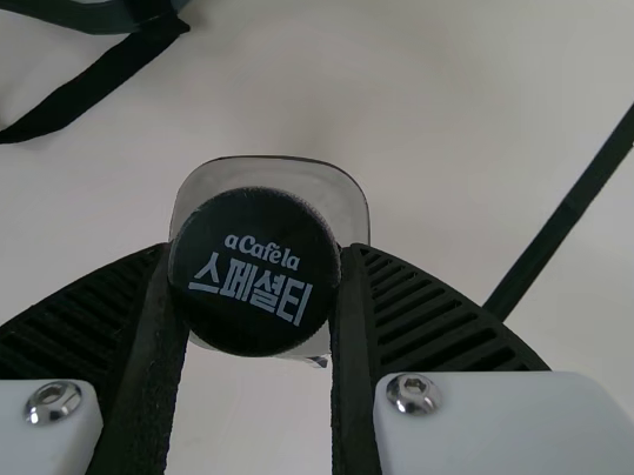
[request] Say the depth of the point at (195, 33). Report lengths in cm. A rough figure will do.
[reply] 33 cm
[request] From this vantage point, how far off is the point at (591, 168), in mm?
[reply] 360 mm
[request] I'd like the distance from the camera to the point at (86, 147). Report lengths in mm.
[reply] 314 mm
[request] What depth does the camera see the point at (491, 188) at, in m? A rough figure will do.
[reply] 0.35 m
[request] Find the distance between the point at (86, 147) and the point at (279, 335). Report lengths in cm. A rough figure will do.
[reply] 28 cm
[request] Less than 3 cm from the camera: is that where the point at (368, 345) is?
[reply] Nope
